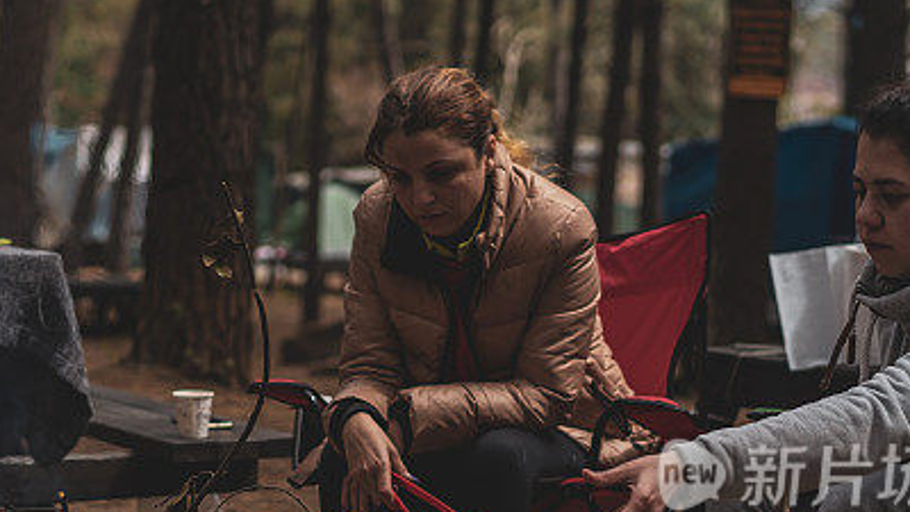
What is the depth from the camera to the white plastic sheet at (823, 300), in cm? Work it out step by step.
Opposite edges: (816, 248), (816, 369)
Physical size across the line of sight: about 36.3 cm
Apparent size = 369 - 248 = 121 px
Focal length: about 1710 px
Depth = focal length * physical size / apparent size = 1710 * 36.3 / 121 = 513.0 cm
